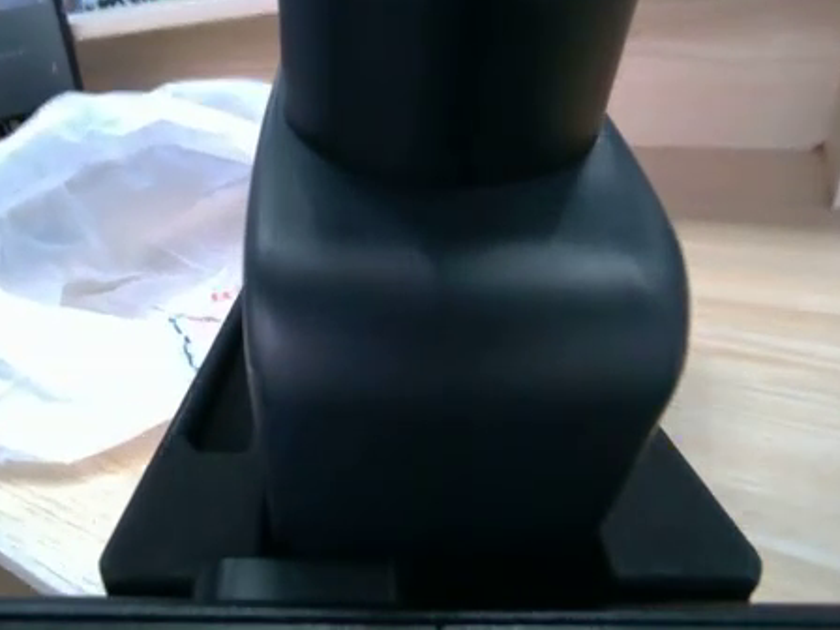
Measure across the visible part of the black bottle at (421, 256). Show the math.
True span ~ 3.9 cm
Endpoints: (246, 256), (679, 256)
Span in the image = 679 - 246 = 433 px
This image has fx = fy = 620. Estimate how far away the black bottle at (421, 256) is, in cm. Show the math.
Distance from the camera = focal length * true span / span in the image = 620 * 3.9 / 433 = 5.6 cm
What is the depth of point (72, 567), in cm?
27.3
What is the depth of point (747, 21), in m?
0.452
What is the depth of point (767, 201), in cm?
42.2
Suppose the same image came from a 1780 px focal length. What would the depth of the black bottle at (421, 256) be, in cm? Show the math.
Distance from the camera = focal length * true span / span in the image = 1780 * 3.9 / 433 = 16.0 cm
